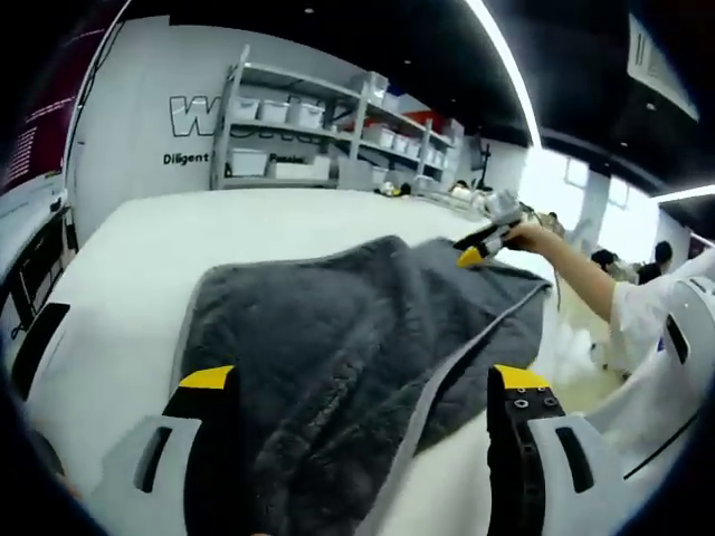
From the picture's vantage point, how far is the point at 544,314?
311 millimetres

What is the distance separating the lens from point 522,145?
442.2cm

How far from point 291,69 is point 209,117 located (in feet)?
3.908

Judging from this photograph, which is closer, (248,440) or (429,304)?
(248,440)

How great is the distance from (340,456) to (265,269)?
219 millimetres

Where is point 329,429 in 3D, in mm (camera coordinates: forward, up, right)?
(117, -97, -20)

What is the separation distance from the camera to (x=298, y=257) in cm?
35.7

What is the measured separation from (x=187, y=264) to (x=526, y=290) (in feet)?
1.800

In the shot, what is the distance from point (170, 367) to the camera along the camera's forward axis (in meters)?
0.125

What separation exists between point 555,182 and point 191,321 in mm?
6533

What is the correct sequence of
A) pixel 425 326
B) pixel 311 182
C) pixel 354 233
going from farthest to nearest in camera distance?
pixel 311 182 > pixel 354 233 > pixel 425 326

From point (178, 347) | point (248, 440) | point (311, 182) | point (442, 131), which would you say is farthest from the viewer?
point (442, 131)

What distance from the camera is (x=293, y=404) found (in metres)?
0.130

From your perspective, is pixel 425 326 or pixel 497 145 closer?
pixel 425 326

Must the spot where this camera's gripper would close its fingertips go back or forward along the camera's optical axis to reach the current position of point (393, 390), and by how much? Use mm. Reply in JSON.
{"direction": "forward", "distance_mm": 25}

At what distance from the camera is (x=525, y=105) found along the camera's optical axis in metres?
2.308

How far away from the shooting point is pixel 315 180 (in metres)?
2.536

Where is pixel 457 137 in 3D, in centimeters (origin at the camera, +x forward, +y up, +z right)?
(468.5, 307.0, 223.6)

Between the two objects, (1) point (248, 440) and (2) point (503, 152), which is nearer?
(1) point (248, 440)

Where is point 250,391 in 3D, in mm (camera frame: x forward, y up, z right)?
(131, -83, -75)

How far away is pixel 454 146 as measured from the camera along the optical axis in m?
4.494

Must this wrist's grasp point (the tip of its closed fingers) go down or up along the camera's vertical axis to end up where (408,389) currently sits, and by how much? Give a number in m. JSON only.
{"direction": "down", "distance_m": 0.034}

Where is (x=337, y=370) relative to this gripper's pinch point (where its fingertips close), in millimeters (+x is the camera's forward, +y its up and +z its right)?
(38, -24, -16)

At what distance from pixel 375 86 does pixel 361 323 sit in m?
3.255

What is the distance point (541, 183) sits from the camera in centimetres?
435.7

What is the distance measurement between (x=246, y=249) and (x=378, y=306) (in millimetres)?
243

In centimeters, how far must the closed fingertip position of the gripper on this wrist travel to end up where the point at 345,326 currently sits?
8.2
